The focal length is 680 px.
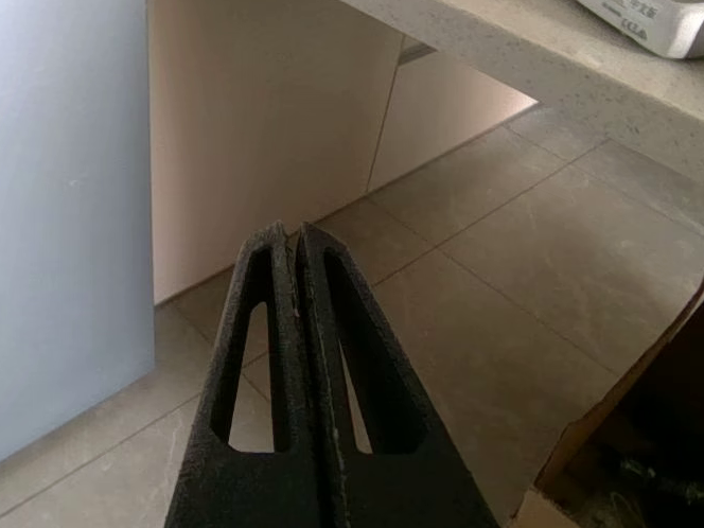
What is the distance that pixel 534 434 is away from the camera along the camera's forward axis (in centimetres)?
121.9

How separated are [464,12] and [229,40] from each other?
49.7 centimetres

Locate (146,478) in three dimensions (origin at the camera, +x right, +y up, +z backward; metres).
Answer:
(-0.322, -0.338, -1.042)

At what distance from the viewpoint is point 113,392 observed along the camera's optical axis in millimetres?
1106

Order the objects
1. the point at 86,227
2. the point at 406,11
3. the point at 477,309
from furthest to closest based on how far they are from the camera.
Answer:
the point at 477,309 → the point at 86,227 → the point at 406,11

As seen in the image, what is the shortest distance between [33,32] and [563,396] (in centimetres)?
104.5

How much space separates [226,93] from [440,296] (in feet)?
2.058

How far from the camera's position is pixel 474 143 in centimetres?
181.3

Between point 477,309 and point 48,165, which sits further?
point 477,309

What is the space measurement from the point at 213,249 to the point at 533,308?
64.7cm

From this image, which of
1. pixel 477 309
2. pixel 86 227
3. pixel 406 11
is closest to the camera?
pixel 406 11

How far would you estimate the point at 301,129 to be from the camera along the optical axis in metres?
1.203

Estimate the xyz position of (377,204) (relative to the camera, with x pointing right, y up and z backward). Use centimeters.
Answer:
(5.3, 13.5, -158.7)

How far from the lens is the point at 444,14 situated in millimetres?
563

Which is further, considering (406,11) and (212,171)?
(212,171)

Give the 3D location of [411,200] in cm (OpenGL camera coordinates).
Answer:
(13.0, 14.4, -161.9)

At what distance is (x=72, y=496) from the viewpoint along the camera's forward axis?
0.998m

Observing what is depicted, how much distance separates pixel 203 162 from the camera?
41.82 inches

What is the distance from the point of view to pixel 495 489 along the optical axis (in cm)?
113.2

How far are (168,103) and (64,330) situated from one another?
1.165 ft

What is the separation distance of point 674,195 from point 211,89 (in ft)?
4.025

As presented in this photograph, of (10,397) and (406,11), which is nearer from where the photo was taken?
(406,11)

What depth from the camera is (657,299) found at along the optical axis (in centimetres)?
149.7
